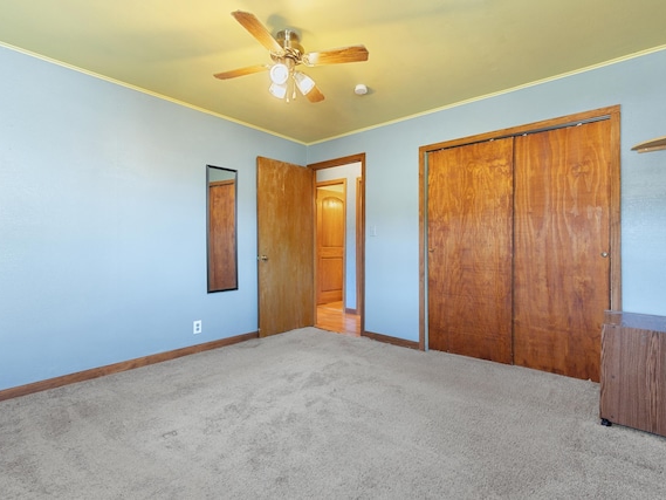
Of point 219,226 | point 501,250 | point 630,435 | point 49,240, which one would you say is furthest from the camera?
point 219,226

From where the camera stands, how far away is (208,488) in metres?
1.45

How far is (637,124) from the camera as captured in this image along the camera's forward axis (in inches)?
91.5

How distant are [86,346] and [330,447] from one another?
2184 millimetres

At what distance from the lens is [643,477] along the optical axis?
4.81ft

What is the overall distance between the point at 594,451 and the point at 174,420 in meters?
2.32

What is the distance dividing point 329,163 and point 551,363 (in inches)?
126

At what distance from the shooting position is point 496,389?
242 cm

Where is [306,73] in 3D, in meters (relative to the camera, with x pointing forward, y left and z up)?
(2.58, 0.20, 1.38)

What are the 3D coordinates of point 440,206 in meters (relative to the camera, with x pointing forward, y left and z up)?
(3.33, -1.10, 0.44)

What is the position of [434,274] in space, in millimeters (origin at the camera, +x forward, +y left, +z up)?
(3370, -1054, -252)

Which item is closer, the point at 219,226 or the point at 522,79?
the point at 522,79

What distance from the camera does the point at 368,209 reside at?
3861mm

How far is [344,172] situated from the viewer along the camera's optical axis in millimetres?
5426

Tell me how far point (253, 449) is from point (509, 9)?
112 inches

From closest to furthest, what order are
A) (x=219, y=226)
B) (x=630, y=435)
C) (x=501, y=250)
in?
1. (x=630, y=435)
2. (x=501, y=250)
3. (x=219, y=226)

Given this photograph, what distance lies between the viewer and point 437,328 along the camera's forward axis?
3356 millimetres

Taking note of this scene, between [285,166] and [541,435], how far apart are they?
11.8 ft

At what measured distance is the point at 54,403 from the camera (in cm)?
227

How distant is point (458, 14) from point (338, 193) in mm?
4616

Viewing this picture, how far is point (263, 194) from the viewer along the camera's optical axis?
3929 mm

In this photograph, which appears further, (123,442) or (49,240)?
(49,240)
